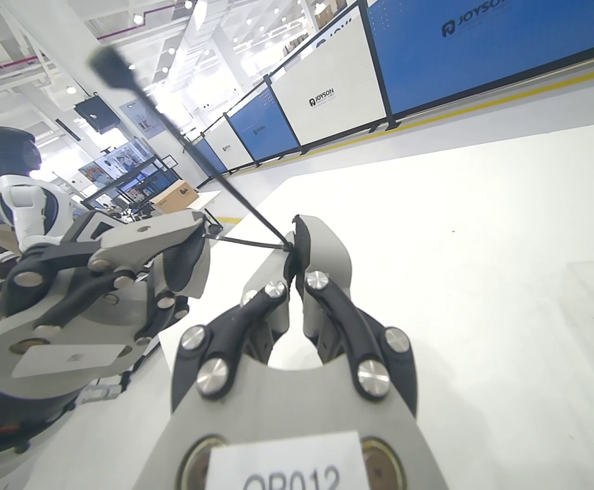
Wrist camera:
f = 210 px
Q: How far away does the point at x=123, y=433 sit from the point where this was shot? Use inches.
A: 38.9 in
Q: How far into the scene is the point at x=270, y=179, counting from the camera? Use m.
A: 2.734 m
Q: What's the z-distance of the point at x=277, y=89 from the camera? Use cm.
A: 240.2 cm
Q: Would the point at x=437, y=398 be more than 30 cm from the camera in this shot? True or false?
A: False
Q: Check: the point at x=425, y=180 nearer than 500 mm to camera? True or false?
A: True
